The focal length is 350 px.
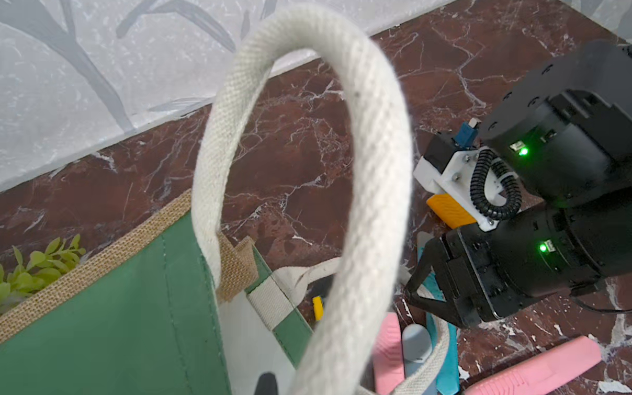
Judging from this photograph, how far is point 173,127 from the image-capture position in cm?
55.2

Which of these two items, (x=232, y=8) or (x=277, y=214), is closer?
(x=277, y=214)

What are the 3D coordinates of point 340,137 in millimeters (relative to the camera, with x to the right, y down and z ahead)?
(35, -82, 517)

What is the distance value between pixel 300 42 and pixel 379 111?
2.8 cm

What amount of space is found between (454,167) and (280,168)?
259 millimetres

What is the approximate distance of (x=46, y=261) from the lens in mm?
316

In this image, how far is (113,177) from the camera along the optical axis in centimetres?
51.1

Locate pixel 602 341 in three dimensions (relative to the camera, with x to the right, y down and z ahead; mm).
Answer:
(284, 134, 358)

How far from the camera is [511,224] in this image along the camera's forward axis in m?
0.262

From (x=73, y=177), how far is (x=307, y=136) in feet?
1.163

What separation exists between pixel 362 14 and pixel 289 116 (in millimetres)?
247

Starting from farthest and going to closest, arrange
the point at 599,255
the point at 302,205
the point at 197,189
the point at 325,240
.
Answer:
the point at 302,205
the point at 325,240
the point at 599,255
the point at 197,189

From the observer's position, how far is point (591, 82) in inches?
6.62

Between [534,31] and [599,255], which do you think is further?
[534,31]

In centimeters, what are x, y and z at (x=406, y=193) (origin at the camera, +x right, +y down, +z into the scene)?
(1.6, -0.1, 6.1)

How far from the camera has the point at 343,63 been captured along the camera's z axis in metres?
0.067

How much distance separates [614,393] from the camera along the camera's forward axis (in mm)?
336

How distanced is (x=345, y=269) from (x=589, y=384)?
407 mm

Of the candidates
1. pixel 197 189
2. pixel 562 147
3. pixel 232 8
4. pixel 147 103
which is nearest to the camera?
pixel 197 189

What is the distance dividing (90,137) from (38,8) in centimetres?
18.7

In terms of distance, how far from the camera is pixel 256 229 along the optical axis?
449 mm

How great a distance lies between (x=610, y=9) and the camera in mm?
634

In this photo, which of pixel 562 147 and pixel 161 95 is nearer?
pixel 562 147
